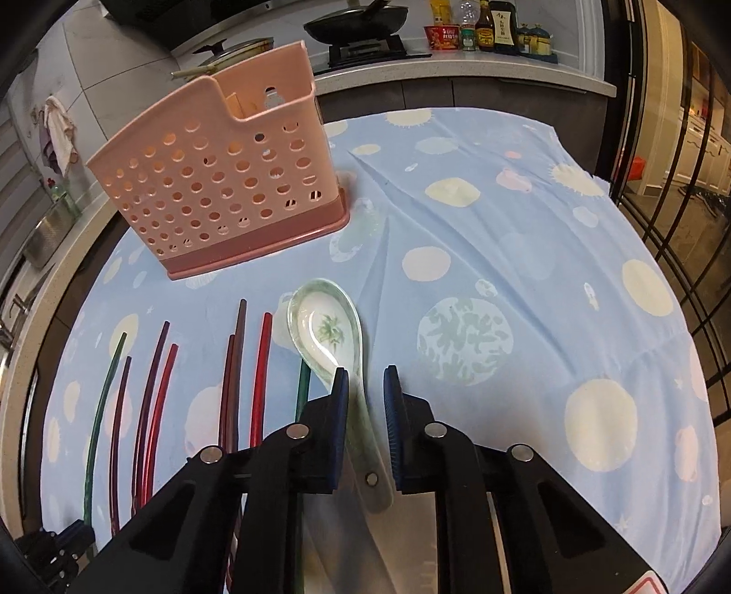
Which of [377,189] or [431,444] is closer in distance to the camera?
[431,444]

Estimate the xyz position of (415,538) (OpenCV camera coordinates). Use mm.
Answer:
(20, 98, 89)

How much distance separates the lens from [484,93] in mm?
485

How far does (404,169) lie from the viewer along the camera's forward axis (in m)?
0.24

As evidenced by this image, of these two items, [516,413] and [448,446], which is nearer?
[448,446]

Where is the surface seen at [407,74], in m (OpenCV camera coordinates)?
(0.088, -0.505, 0.456)

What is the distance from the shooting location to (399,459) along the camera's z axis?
0.07m

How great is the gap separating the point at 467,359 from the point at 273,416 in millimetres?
103

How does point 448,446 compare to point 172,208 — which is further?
point 172,208

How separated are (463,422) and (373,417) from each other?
4.2 centimetres

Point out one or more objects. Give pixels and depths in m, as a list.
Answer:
- holder [219, 182]: 0.158 m
- white ceramic spoon [326, 328]: 0.153 m

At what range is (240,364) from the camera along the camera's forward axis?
156 millimetres

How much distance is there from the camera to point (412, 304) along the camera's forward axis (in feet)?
0.52

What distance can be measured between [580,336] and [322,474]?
146 mm

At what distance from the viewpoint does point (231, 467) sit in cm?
6.6

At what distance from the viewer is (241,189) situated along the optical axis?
6.61 inches

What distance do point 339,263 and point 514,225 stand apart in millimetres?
129

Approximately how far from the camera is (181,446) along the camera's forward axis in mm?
129
